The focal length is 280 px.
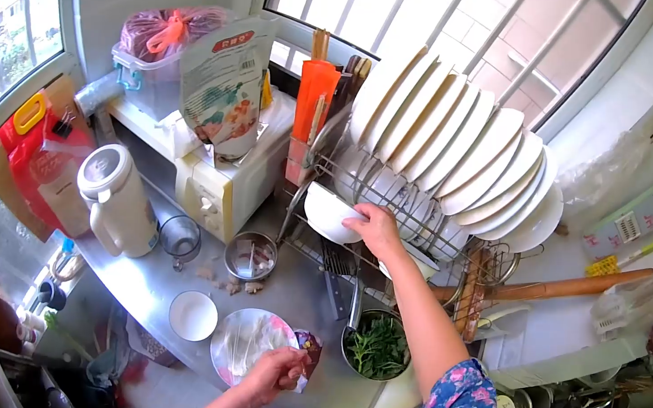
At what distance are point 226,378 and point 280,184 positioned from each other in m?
0.511

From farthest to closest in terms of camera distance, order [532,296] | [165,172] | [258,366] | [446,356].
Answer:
[165,172]
[532,296]
[258,366]
[446,356]

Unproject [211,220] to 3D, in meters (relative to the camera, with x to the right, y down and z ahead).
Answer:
(-0.263, 0.035, 0.588)

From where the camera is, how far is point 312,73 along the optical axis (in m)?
0.368

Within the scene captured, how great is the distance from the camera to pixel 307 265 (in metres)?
0.768

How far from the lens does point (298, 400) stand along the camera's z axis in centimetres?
58.6

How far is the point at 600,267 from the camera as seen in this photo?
369 millimetres

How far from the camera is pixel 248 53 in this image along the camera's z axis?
0.375m

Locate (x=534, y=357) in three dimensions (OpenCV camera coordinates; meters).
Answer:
(0.569, 0.420, 0.507)

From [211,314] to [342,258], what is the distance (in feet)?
1.151

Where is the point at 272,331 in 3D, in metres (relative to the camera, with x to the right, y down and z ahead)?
(-0.127, 0.289, 0.575)

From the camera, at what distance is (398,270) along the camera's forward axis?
38.0 centimetres

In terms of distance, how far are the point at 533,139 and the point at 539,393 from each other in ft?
3.555

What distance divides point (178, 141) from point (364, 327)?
55.6 centimetres

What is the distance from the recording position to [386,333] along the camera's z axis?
1.866 ft

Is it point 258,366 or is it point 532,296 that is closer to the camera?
point 258,366

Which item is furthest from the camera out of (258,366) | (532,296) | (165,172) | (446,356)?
(165,172)

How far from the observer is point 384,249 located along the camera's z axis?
1.324 feet

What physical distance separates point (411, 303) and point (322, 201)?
247 mm

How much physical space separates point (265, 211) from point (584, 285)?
851mm

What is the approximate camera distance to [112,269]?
60.3 cm

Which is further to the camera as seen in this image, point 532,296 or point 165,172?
point 165,172
